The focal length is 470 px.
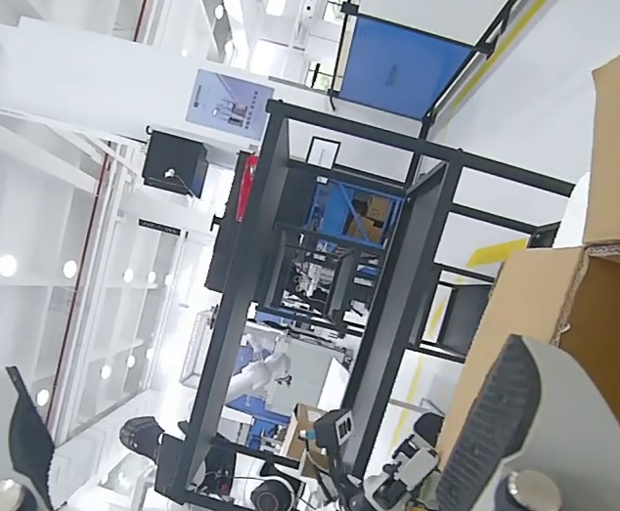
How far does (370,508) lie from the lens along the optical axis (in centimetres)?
50.6

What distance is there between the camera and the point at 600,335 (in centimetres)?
35.7

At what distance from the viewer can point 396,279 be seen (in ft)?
3.463

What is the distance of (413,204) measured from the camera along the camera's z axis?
113.7 centimetres

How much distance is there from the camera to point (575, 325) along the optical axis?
0.358 metres

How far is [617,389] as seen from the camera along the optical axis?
35.4 cm
